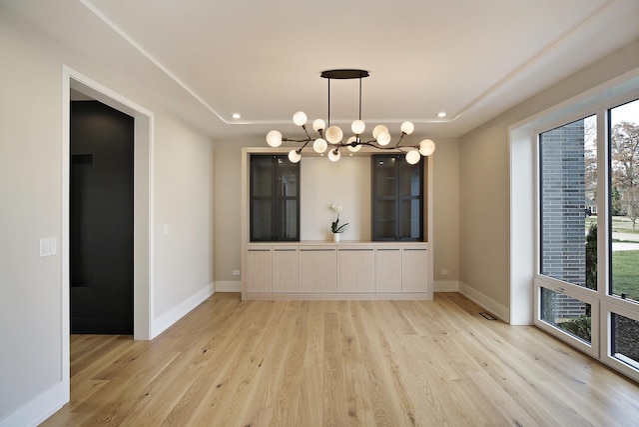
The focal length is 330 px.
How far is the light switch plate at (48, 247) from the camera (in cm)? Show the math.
Endpoints: (48, 237), (48, 256)
Physical span ≈ 13.2 cm
Apparent span = 256 - 237 = 19 px
Distance = focal length * physical span / apparent span = 330 * 13.2 / 19 = 229.3 cm
